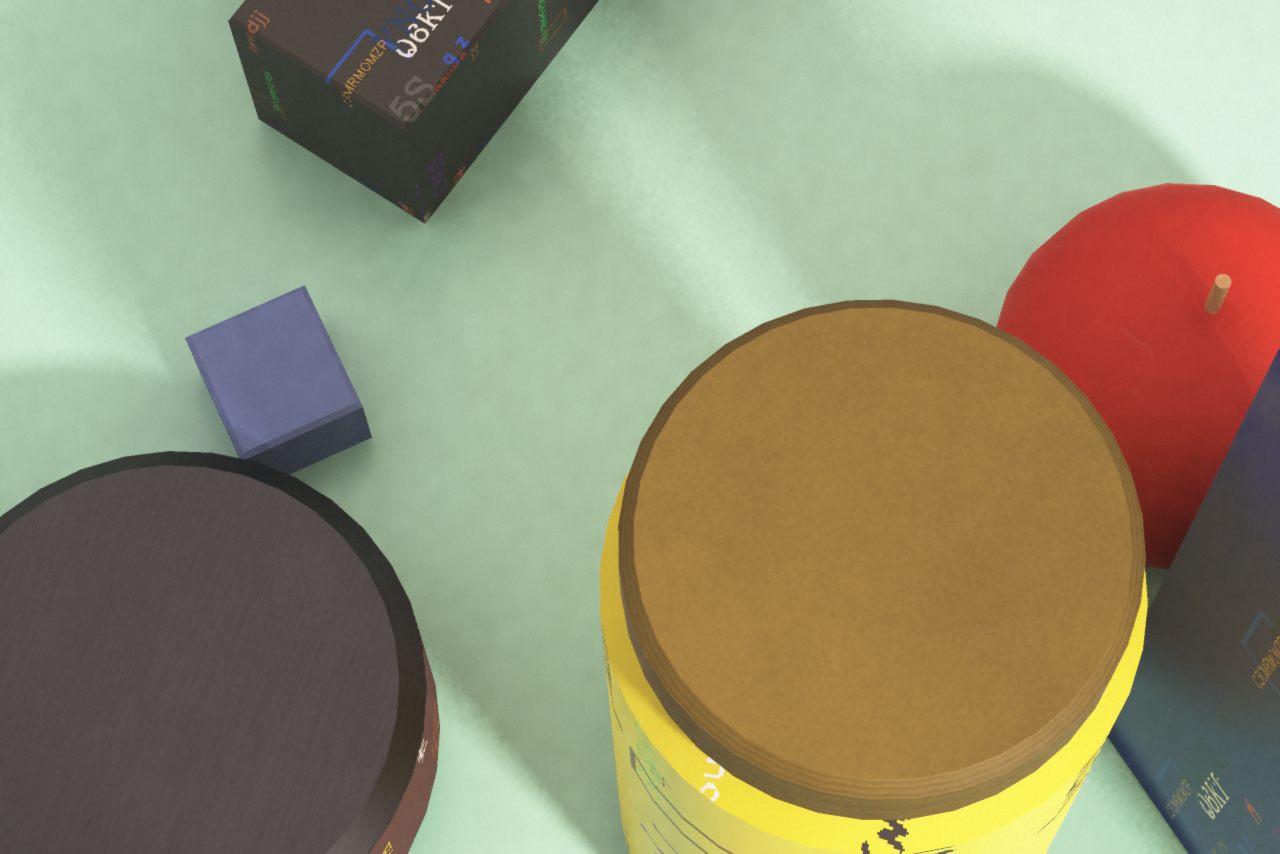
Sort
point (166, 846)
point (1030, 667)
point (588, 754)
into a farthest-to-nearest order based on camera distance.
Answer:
point (588, 754), point (166, 846), point (1030, 667)

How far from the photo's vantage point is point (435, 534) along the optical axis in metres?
0.511

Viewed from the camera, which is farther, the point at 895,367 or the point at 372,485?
the point at 372,485

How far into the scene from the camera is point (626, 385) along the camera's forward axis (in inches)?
20.50

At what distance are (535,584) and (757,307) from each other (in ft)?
0.215

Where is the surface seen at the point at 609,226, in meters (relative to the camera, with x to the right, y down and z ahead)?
(-0.006, -0.037, 0.532)

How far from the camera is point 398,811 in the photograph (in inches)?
18.29

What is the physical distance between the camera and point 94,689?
0.466 m

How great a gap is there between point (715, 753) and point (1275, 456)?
0.078 meters

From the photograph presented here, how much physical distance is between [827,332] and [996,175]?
174mm

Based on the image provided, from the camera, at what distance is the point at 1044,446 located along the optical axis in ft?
1.190

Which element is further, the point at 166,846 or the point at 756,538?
the point at 166,846

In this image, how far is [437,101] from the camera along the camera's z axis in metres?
0.501

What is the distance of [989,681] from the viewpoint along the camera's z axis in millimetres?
352

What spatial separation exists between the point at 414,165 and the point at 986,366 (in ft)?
0.556

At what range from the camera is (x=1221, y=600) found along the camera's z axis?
1.330ft

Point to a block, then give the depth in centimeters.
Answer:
(280, 384), 50.3 centimeters

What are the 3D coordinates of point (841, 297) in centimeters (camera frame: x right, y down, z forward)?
(3.7, -2.3, 52.6)
